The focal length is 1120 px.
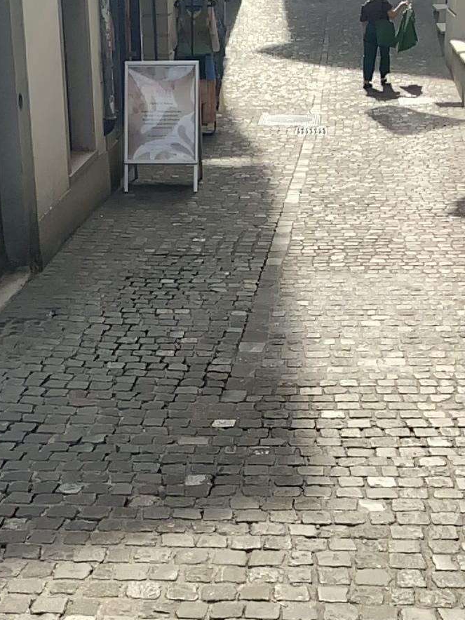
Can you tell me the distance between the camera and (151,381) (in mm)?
4872

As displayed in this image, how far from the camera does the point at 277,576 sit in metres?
3.21

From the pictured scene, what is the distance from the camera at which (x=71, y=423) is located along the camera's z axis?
4.42m

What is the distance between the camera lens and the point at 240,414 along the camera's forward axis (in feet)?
14.8

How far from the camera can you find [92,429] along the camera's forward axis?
172 inches

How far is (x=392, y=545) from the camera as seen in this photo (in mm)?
3401

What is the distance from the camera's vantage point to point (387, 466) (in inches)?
158
